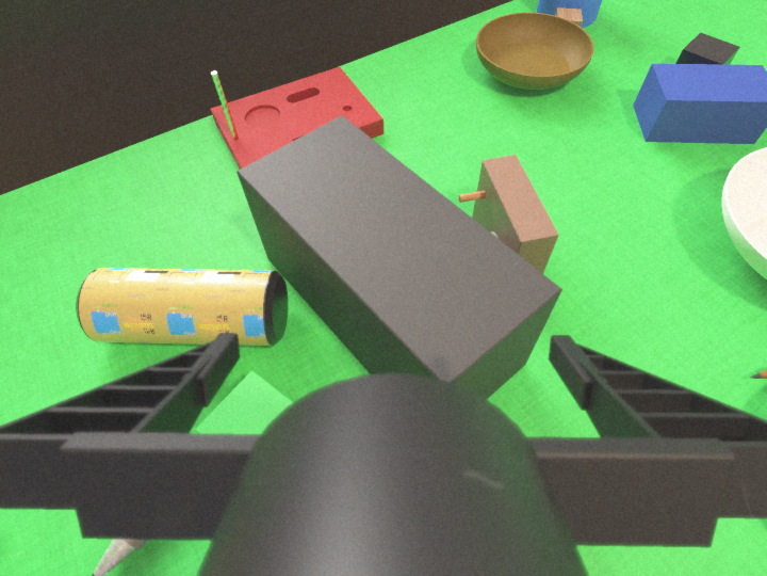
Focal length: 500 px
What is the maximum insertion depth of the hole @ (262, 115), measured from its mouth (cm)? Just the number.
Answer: 0.4
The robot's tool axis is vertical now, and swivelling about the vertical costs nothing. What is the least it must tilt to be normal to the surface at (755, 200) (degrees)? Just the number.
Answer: 40
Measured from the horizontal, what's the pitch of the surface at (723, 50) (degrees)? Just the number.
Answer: 0
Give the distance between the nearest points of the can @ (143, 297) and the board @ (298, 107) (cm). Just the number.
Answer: 12.2
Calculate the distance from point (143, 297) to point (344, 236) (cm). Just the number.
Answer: 14.6
